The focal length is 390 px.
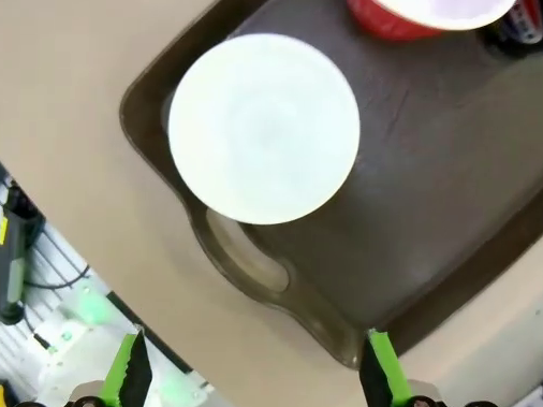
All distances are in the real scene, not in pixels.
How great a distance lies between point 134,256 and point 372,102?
0.224 meters

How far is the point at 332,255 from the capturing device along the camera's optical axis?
292 mm

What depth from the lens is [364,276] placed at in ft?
0.965

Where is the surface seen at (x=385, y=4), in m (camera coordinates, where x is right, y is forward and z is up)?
(0.051, 0.152, 0.088)

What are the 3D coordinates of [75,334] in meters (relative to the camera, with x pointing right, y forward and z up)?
(-0.267, 0.465, -0.177)

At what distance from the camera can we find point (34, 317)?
0.501 meters

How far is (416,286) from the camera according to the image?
0.963 ft

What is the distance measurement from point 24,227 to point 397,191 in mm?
435

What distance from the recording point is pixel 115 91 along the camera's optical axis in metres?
0.282

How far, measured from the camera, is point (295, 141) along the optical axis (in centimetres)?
23.1

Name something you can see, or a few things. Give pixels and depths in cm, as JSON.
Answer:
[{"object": "bowl", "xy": [264, 127], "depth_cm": 23.1}]

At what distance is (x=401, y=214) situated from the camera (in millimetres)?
281

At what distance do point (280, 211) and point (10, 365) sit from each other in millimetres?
611

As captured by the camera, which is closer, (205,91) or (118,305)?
(205,91)

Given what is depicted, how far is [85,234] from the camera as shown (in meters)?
0.310

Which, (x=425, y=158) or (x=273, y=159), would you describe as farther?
(x=425, y=158)

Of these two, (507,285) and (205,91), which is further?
(507,285)

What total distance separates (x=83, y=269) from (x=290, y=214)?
1.208ft
